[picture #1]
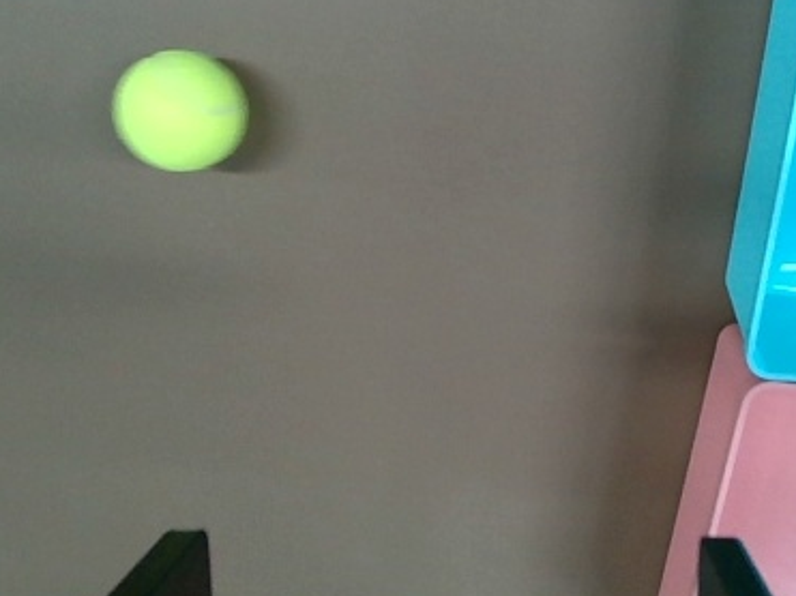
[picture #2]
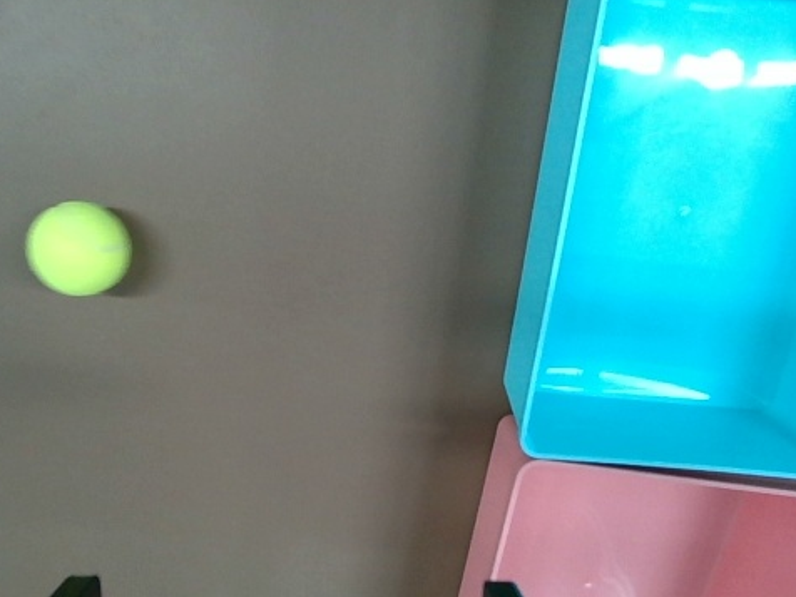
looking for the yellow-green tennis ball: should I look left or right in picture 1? left
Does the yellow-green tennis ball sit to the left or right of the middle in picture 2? left
